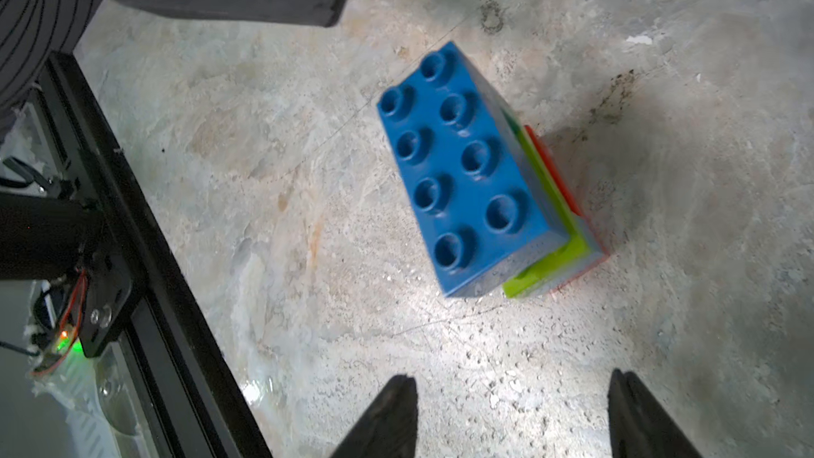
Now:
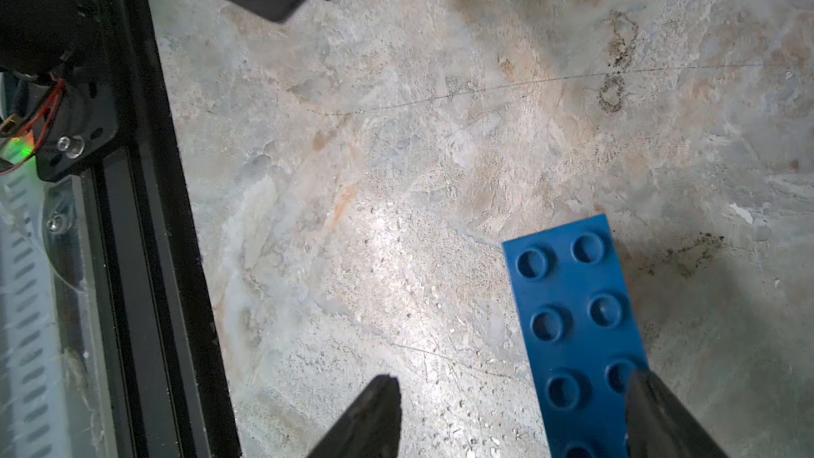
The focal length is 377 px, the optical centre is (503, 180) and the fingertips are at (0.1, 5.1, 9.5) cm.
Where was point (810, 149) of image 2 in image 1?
out of view
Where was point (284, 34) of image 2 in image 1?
[234, 137]
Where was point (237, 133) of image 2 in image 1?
[221, 235]
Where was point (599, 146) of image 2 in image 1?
[498, 64]
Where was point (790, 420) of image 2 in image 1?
[772, 191]
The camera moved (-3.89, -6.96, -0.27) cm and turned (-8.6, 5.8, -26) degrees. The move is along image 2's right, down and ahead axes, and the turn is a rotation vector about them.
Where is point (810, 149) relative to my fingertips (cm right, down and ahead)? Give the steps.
In image 1: out of view, so can't triangulate
Depth ≈ 17.3 cm
Right of the camera = (x − centre x) × depth / focal length = (810 − 503) × 17.3 / 377 = 14.1 cm
Down from the camera = (y − centre y) × depth / focal length = (149 − 180) × 17.3 / 377 = -1.4 cm
Offset = (right, down, depth) − fingertips = (14.1, -1.4, 17.3) − (0.1, 5.1, 9.5) = (14.0, -6.5, 7.8) cm
Would the fingertips close on that exact spot? no
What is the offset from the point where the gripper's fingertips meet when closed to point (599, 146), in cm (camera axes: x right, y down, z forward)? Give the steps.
In image 1: (498, 64)
Lens distortion: small
Without the rotation = (498, 64) rotated by (8.6, -5.8, 26) degrees = (527, 2)
Disparity in y = 2 − 146 = -144 px
Pixels from centre = 2 − 180 = -178 px
Depth = (focal length × move down − pixels from centre × move ahead) / disparity = (377 × (-6.96) − (-178) × (-0.27)) / (-144) = (-2623.92 − 48.06) / (-144) = -2671.98 / (-144) = 18.6 cm
Right of the camera ≈ 4.7 cm
Down from the camera ≈ -1.5 cm
Offset = (right, down, depth) − fingertips = (4.7, -1.5, 18.6) − (0.1, 5.1, 9.5) = (4.6, -6.6, 9.1) cm
Would the fingertips close on that exact spot? no
